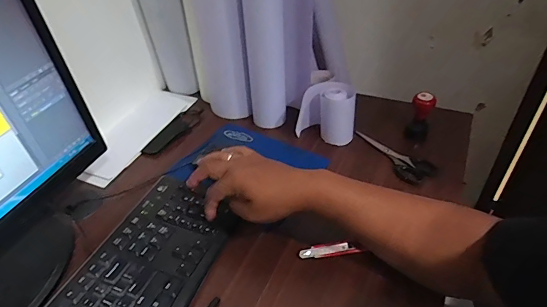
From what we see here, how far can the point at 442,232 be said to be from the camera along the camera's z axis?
40.8 cm

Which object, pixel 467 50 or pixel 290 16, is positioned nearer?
pixel 290 16

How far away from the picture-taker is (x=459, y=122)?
743 mm

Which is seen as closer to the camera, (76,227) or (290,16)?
(76,227)

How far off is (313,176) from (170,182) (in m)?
0.23

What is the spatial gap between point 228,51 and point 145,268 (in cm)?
38.5

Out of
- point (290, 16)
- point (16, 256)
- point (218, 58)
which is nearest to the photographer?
point (16, 256)

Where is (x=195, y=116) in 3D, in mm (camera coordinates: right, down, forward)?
(-152, -70, 764)

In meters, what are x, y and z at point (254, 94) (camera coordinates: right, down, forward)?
(-0.034, -0.103, 0.711)

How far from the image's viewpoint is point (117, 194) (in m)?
0.60

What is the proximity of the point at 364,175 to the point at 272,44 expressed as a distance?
25.7cm

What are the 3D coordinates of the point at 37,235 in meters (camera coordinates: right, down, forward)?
(-0.312, 0.109, 0.502)

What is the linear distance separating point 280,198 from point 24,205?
339 millimetres

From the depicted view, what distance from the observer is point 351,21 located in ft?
3.64

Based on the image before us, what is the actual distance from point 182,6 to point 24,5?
0.30 meters

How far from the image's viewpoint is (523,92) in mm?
1069

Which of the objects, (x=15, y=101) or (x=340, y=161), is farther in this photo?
(x=340, y=161)

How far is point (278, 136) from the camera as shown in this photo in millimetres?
691

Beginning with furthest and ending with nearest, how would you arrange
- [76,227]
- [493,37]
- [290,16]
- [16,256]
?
[493,37], [290,16], [76,227], [16,256]

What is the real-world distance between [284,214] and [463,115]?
18.10 inches

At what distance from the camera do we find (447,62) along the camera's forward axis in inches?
41.63

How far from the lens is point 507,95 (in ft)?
3.57

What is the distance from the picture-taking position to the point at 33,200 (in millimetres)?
510
